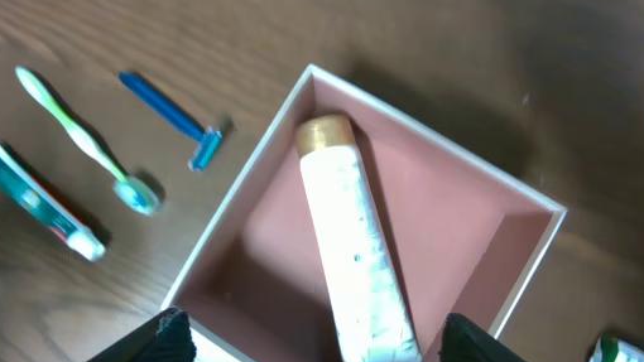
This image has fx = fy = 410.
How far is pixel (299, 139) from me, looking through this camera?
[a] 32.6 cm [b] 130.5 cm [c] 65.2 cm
[a] 32.6 cm

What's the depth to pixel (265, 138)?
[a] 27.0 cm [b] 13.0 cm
[a] 27.0 cm

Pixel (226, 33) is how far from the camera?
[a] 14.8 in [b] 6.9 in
[a] 14.8 in

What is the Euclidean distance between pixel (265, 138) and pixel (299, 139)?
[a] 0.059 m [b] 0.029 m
[a] 0.059 m

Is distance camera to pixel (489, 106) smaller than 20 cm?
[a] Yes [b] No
[b] No

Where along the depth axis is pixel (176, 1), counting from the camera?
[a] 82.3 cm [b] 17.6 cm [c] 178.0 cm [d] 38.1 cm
[d] 38.1 cm

